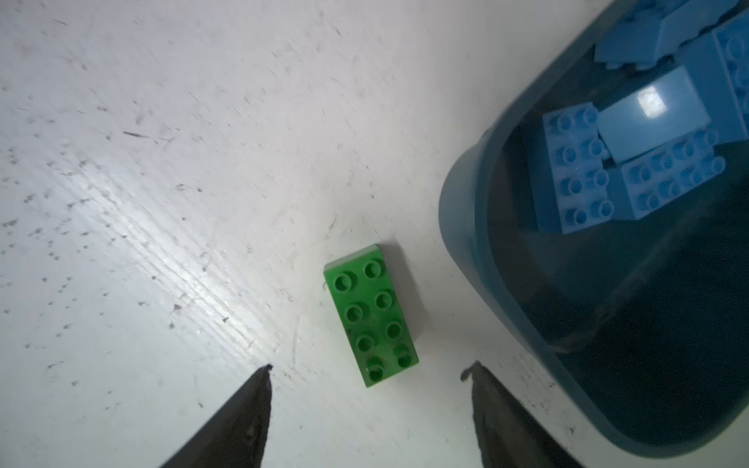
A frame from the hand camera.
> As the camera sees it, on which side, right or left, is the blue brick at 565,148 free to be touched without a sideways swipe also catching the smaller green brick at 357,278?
right
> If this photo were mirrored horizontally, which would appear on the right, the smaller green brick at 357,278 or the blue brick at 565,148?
the smaller green brick
